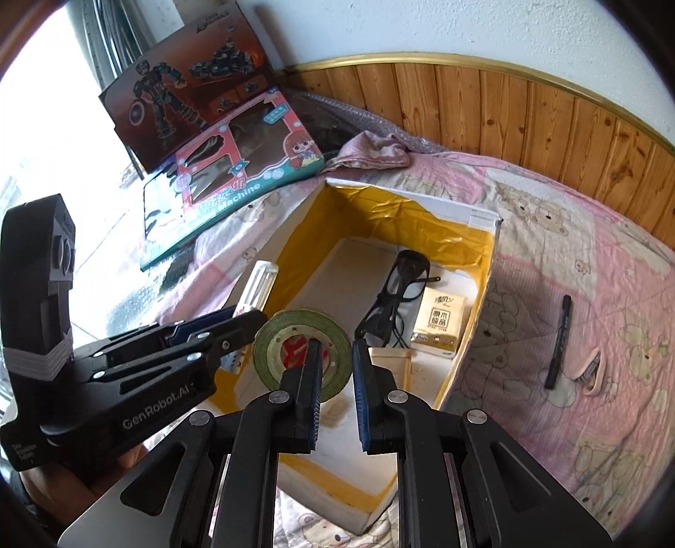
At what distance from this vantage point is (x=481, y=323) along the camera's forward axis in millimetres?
282

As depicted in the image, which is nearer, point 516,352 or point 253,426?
point 253,426

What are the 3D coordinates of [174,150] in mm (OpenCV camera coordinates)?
(-433, -350, 545)

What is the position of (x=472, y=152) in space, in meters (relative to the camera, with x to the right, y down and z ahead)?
(0.295, -0.270, 0.449)

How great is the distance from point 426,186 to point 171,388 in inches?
19.08

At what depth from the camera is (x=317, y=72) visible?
19.51 inches

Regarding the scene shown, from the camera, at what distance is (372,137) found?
1.688 feet

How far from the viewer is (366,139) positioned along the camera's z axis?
0.509 meters

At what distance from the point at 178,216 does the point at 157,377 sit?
537mm

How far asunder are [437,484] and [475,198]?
461 mm

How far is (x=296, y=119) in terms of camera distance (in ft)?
1.592

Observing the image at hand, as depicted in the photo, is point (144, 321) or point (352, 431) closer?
point (352, 431)

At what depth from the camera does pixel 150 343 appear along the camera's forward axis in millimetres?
131

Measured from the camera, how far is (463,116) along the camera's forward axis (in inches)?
15.64

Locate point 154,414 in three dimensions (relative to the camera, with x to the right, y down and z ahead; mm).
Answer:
(-62, 47, 65)

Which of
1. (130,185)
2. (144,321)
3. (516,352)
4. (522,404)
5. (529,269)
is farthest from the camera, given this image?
(130,185)

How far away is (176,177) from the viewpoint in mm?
531

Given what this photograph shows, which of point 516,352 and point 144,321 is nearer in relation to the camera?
point 516,352

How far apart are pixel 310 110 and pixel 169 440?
27.40 inches

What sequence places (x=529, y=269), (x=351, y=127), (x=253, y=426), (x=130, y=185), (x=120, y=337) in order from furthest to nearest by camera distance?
(x=130, y=185) → (x=351, y=127) → (x=529, y=269) → (x=120, y=337) → (x=253, y=426)

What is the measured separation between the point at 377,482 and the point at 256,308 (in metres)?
0.224

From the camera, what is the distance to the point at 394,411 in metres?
0.073

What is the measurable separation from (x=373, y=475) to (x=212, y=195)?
563 mm
